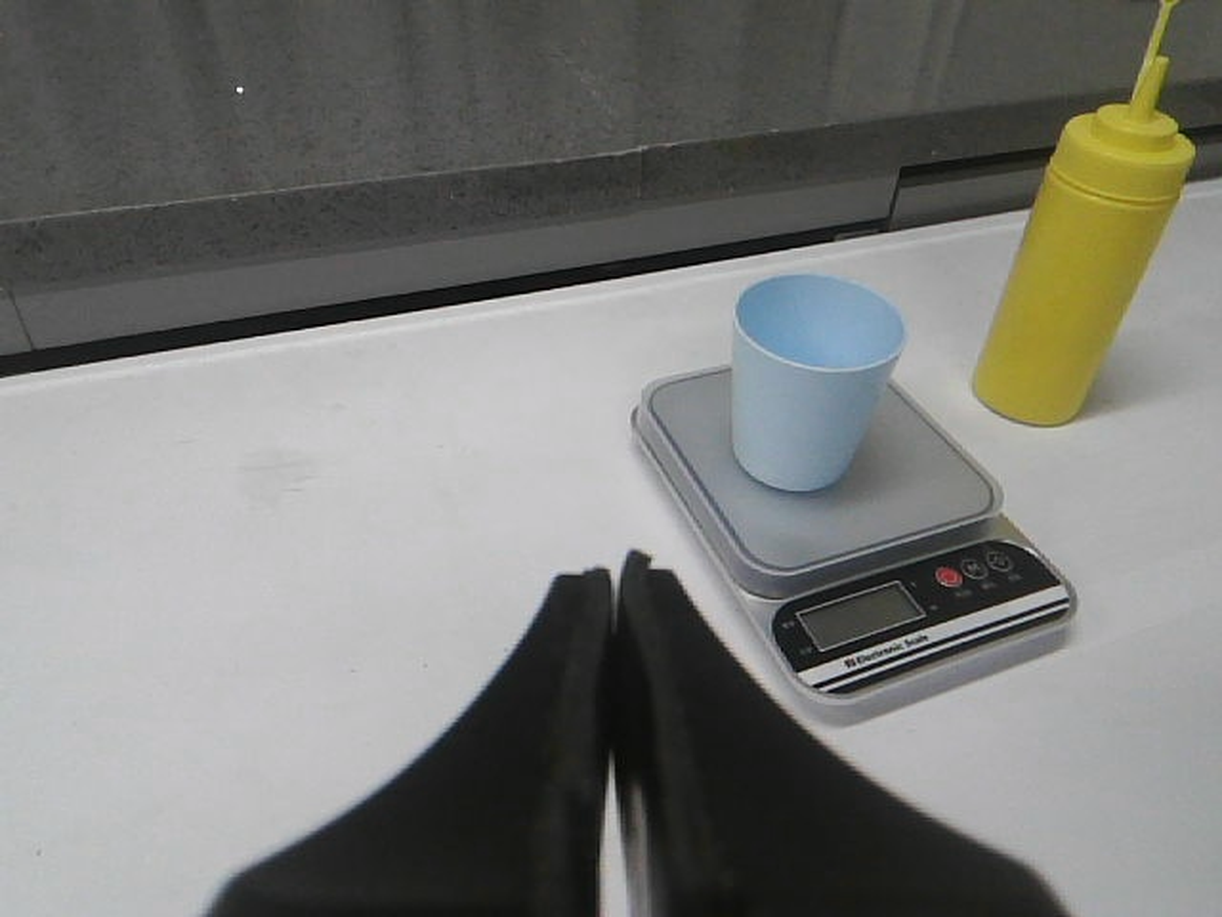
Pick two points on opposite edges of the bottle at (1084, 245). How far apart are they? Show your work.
Physical span ~ 20.0 cm
Endpoints: (1010, 416), (1167, 57)
Span in the image = sqrt((1167 - 1010)**2 + (416 - 57)**2) = 392 px
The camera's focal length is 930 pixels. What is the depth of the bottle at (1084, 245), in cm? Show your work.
Depth = focal length * physical span / span in the image = 930 * 20.0 / 392 = 47.4 cm
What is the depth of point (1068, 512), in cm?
49.4
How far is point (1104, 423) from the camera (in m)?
0.551
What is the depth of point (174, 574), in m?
0.439
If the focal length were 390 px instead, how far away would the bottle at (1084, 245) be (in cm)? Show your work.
Depth = focal length * physical span / span in the image = 390 * 20.0 / 392 = 19.9 cm
